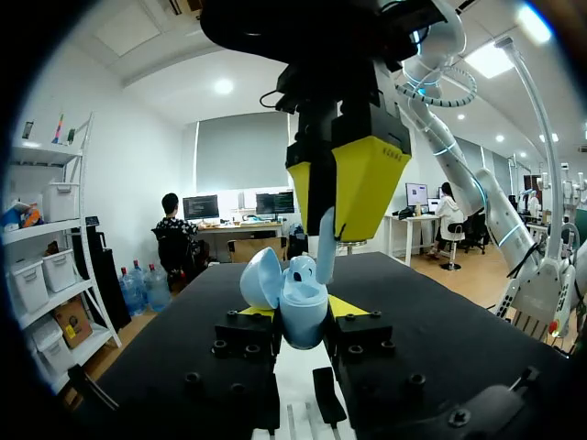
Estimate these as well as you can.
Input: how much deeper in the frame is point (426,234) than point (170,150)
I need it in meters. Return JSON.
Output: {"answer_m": 0.7}
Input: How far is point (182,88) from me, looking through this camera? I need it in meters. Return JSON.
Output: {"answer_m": 1.6}
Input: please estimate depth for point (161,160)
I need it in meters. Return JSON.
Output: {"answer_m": 2.2}
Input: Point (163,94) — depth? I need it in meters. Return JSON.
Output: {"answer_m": 1.6}
